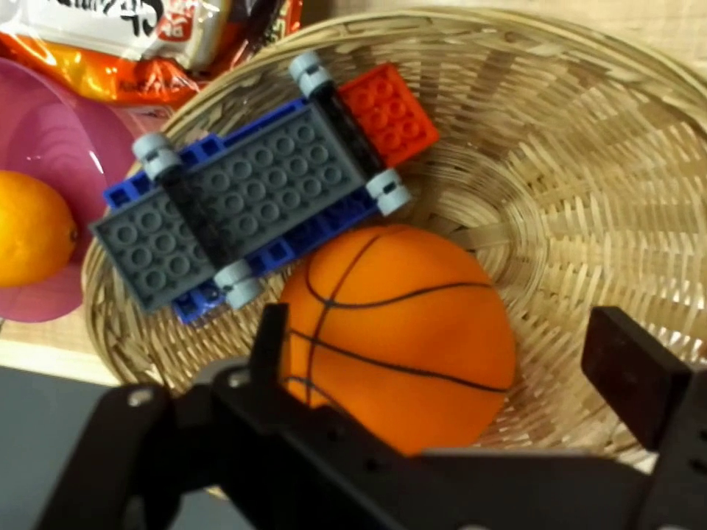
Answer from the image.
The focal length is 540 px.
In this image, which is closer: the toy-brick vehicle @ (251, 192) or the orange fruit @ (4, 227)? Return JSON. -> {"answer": "toy-brick vehicle"}
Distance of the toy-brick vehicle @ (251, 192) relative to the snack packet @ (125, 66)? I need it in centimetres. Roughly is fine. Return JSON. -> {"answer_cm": 9}
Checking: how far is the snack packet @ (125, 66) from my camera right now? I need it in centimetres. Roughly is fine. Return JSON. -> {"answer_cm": 21}
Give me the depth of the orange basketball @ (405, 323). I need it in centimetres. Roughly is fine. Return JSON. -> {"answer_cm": 16}
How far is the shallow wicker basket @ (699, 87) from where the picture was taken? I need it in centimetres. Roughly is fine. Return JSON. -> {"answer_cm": 14}
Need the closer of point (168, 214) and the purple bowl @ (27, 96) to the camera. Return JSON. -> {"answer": "point (168, 214)"}
